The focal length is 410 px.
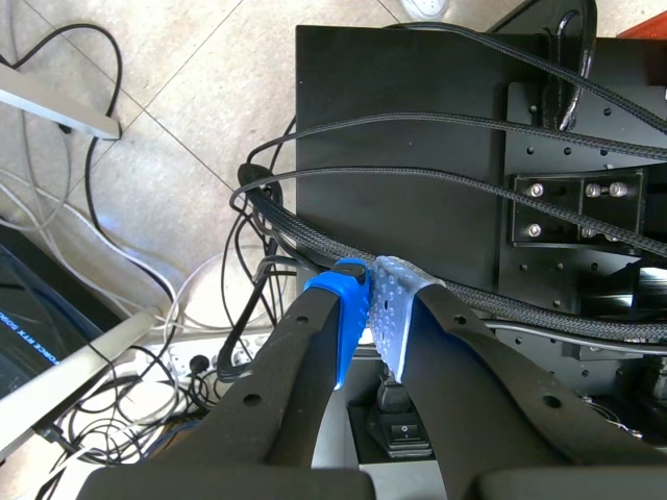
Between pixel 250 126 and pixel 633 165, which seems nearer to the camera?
pixel 633 165

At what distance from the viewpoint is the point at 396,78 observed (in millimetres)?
313

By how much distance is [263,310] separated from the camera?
821mm

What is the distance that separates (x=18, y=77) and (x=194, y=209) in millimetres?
343

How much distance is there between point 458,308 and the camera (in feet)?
0.31

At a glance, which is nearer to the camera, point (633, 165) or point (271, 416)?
point (271, 416)

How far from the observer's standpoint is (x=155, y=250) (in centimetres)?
82.3

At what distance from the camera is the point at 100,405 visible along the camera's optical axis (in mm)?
811

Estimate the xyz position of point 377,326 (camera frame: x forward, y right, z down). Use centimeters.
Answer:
(12.6, 1.3, 2.1)

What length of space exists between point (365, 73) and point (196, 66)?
0.60 meters

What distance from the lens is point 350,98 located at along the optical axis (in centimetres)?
31.3

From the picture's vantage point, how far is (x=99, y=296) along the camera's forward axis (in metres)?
0.82

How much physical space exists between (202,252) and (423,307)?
78.9 centimetres

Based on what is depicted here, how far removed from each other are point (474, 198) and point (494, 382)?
0.910 ft

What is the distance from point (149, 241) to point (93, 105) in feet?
0.91

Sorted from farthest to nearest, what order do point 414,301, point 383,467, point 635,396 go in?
point 635,396 → point 383,467 → point 414,301

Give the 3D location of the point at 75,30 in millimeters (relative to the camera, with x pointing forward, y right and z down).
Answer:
(757, -486, -426)

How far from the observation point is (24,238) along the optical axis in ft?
2.58

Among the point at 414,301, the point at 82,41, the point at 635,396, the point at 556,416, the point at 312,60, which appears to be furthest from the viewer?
the point at 82,41

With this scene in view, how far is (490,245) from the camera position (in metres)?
0.33

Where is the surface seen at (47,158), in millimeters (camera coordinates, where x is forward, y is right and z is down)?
(782, -557, -193)

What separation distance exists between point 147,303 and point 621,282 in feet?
2.65
